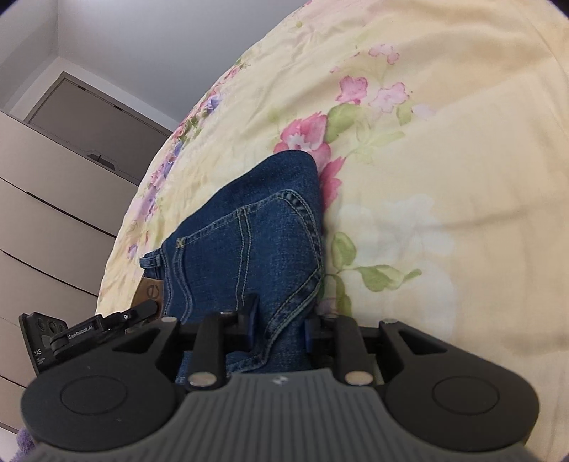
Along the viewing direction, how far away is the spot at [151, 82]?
around 2.07 meters

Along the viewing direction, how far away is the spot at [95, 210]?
around 1.49 meters

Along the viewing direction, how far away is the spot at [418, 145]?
around 0.13 meters

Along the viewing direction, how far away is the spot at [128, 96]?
around 2.21 meters

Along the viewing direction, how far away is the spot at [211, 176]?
around 0.33 meters

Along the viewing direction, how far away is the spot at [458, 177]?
around 0.10 meters

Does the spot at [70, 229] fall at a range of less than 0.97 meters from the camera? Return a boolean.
false

